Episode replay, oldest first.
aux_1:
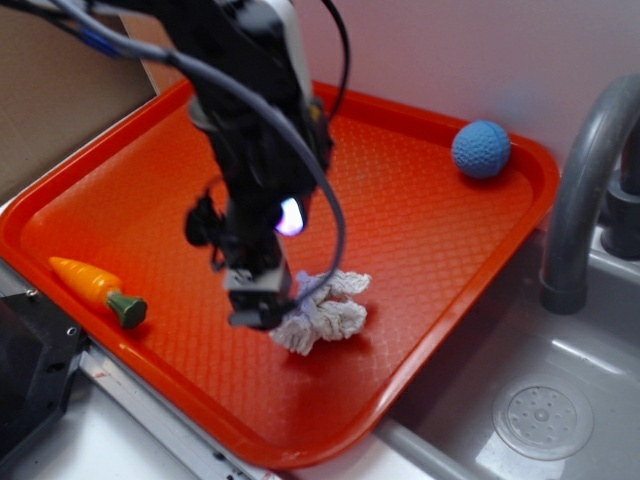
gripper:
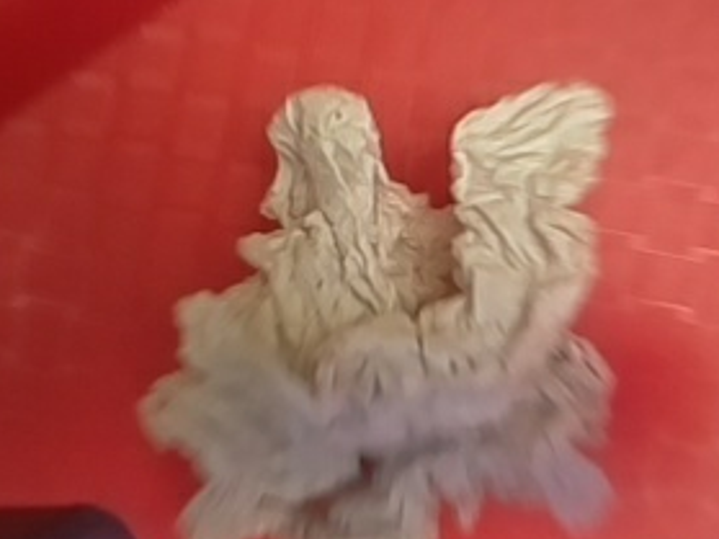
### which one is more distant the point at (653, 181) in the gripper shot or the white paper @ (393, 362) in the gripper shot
the point at (653, 181) in the gripper shot

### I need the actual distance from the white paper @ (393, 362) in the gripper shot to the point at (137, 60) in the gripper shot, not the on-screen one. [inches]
2.5in

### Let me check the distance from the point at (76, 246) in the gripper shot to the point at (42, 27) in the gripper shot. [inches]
1.2in

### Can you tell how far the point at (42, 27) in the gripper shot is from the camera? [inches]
4.5in

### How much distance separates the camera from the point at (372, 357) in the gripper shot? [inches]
3.5in

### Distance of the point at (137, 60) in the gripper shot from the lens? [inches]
4.8in

